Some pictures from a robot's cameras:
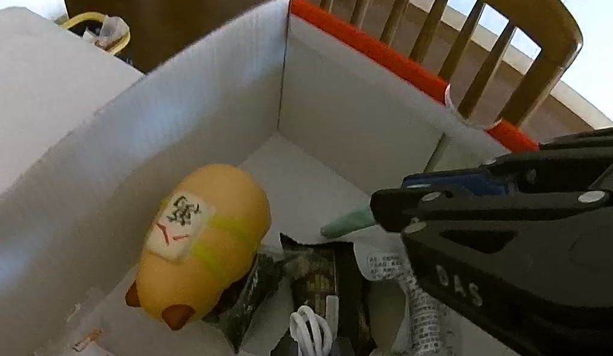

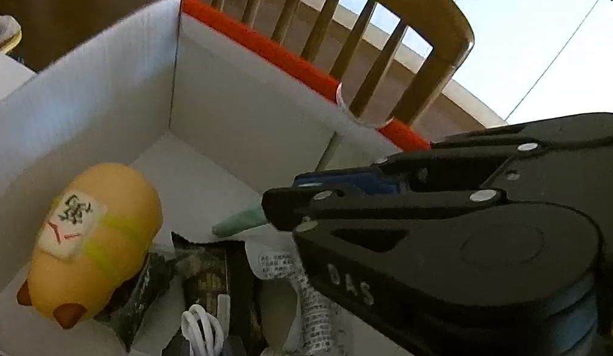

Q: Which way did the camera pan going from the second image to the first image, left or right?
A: left
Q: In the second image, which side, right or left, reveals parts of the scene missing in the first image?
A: right
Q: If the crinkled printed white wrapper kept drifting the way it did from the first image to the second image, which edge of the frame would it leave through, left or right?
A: left
